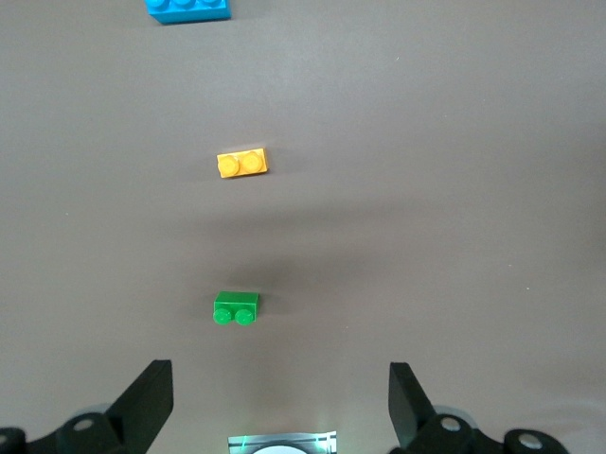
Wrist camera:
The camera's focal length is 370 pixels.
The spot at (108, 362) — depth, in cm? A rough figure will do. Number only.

60

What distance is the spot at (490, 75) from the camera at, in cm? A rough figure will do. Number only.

50

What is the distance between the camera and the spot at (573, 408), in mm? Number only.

656

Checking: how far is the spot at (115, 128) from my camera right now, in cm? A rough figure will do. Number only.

50

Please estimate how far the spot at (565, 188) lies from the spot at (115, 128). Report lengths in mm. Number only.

660

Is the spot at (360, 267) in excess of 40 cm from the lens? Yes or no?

yes

